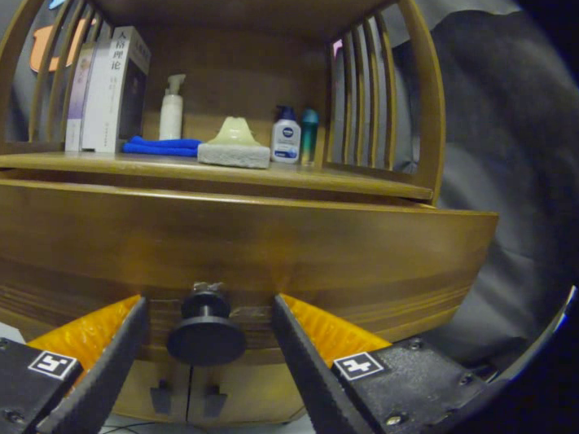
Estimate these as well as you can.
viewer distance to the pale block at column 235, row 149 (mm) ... 234
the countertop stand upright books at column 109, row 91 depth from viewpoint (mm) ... 302
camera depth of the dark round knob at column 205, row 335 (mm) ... 108
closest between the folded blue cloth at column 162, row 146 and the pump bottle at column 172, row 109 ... folded blue cloth
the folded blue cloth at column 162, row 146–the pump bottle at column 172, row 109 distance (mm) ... 145
